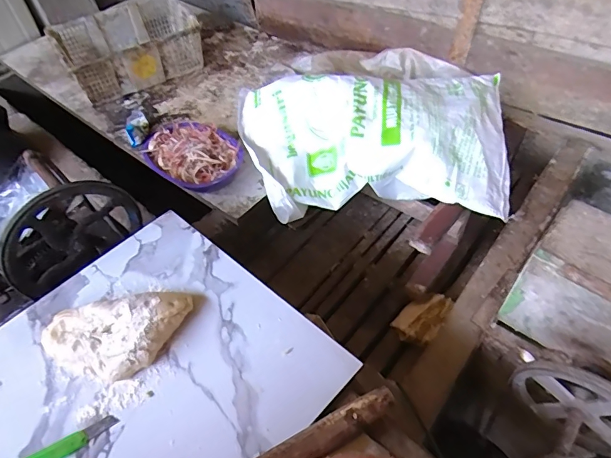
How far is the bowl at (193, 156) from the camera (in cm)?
118.6
